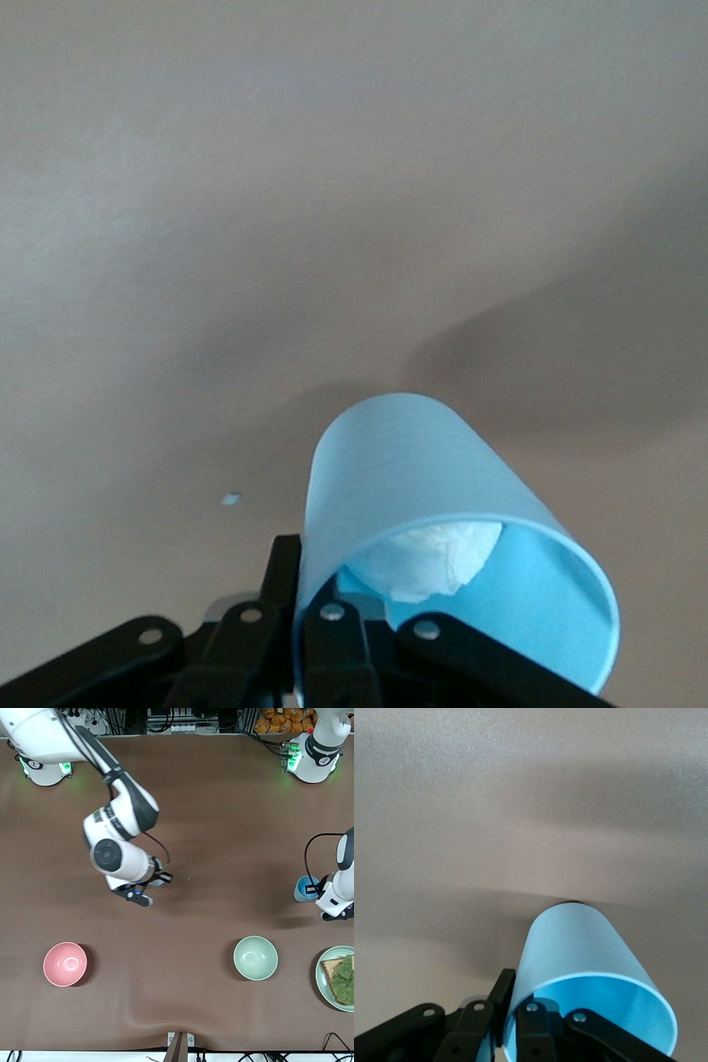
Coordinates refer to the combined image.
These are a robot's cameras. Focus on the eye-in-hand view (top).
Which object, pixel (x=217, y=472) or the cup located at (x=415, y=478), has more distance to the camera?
pixel (x=217, y=472)
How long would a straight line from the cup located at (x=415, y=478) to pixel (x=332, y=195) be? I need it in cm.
11.9
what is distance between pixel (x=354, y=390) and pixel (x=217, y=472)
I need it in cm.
7.9
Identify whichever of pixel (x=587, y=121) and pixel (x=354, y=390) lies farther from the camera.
pixel (x=354, y=390)
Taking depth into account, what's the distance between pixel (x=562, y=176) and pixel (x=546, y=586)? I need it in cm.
13.5
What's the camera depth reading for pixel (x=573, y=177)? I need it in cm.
20.1
